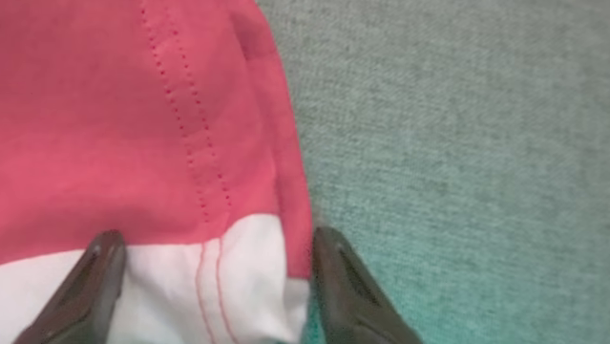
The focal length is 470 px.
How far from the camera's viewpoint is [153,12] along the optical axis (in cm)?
10.0

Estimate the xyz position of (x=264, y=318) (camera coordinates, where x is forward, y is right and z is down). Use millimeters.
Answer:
(90, -8, 29)

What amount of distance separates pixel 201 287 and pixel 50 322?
1.17 inches

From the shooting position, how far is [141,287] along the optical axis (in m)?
0.09

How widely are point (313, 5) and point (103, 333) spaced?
0.09 metres

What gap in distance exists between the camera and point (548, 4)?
13.2 cm

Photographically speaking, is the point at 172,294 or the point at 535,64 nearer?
the point at 172,294

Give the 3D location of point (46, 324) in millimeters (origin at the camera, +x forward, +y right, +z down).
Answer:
(72, -44, 26)

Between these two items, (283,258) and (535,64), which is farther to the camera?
(535,64)

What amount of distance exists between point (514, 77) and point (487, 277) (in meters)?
0.05

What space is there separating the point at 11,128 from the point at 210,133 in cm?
4.5

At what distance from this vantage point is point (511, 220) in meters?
0.11

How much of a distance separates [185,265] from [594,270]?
0.09 meters

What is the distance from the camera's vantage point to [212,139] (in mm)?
100

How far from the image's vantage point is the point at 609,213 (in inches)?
4.57

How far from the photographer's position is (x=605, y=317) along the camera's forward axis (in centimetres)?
10.9

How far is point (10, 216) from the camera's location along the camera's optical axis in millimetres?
90

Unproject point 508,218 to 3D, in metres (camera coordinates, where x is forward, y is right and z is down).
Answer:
(0.112, 0.043, 0.010)

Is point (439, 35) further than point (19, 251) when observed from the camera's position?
Yes

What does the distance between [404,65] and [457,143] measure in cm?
2.2

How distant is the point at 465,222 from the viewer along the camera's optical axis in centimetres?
11.1
